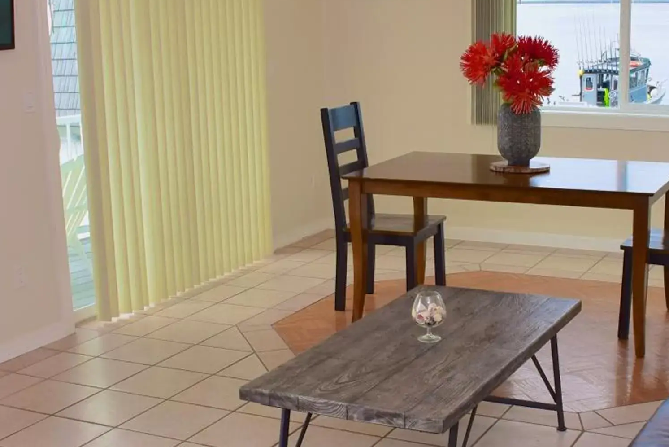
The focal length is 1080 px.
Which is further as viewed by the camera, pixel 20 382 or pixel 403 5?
pixel 403 5

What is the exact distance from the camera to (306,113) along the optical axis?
23.5ft

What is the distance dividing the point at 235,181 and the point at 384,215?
113 centimetres

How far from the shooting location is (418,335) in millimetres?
3495

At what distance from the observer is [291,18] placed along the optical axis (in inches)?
272

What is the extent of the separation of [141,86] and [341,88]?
6.64 feet

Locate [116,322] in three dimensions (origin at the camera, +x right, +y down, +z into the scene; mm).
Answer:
(-1086, 495, 5459)

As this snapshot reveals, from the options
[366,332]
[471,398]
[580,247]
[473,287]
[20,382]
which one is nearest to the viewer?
[471,398]

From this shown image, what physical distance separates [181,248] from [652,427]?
139 inches

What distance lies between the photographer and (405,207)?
24.1 feet

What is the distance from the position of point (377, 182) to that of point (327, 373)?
199 centimetres

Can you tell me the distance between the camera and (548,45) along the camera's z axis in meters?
4.86

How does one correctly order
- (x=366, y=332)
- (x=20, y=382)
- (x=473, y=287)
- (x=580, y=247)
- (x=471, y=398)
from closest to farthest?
(x=471, y=398) < (x=366, y=332) < (x=20, y=382) < (x=473, y=287) < (x=580, y=247)

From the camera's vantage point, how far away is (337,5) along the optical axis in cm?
719

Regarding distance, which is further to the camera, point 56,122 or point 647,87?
point 647,87

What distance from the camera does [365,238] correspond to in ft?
17.1

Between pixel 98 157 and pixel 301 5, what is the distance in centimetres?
218

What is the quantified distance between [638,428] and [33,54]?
122 inches

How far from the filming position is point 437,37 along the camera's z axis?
6.89 meters

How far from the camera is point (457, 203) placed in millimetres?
7103

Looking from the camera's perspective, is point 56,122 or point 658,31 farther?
point 658,31

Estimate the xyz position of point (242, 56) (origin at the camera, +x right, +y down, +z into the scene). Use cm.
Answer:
(-52, -96, 637)

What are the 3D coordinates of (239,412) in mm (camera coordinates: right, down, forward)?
(-369, 733, 4184)
